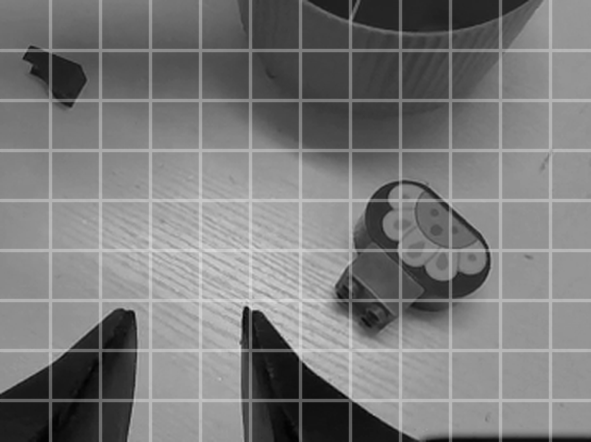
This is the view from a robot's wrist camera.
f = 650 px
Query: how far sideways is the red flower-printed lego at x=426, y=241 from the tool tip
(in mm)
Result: I'd say 102 mm to the right.
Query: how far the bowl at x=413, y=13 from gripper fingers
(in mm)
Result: Looks like 238 mm.
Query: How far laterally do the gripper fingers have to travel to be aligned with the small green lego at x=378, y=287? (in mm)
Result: Maybe 79 mm to the right.
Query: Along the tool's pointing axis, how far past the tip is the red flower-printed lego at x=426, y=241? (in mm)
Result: Estimated 110 mm.
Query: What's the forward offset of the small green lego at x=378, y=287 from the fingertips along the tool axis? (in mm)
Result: Around 91 mm to go.
